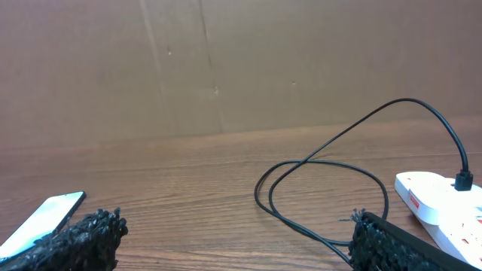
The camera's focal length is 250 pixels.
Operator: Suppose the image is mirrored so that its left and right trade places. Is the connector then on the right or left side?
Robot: Left
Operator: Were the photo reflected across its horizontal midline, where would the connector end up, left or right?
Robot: Right
